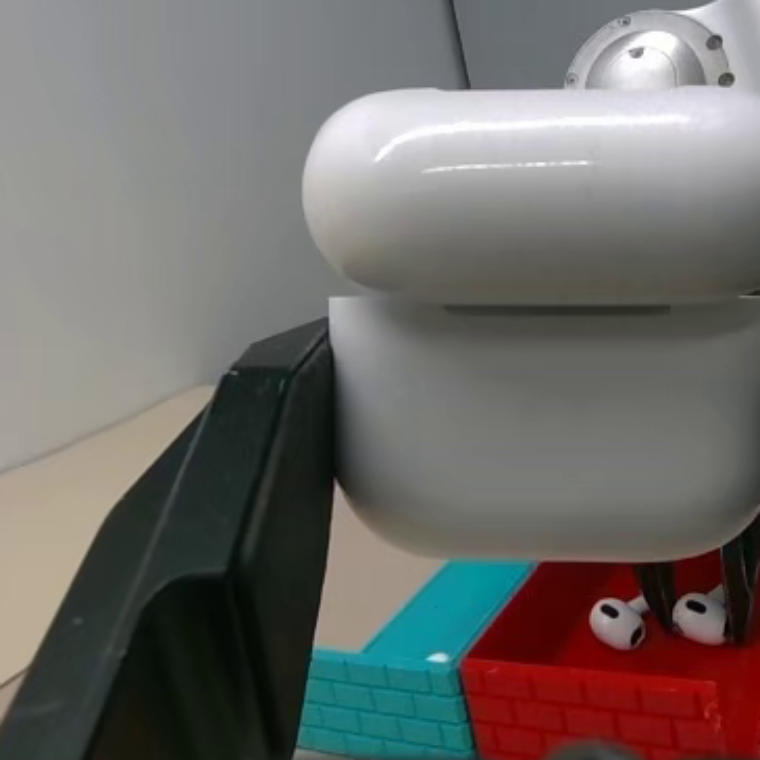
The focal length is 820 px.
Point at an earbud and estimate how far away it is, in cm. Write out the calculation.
Pixel: (617, 621)
Endpoints: (590, 624), (644, 624)
Apparent size = 644 - 590 = 54 px
Physical size ≈ 1.8 cm
Distance from the camera = focal length × physical size / apparent size = 820 × 1.8 / 54 = 27.3 cm
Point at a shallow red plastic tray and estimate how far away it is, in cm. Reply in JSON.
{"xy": [546, 686], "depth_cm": 21.0}
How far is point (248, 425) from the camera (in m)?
0.072
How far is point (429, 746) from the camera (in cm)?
23.3
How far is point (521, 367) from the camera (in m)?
0.087
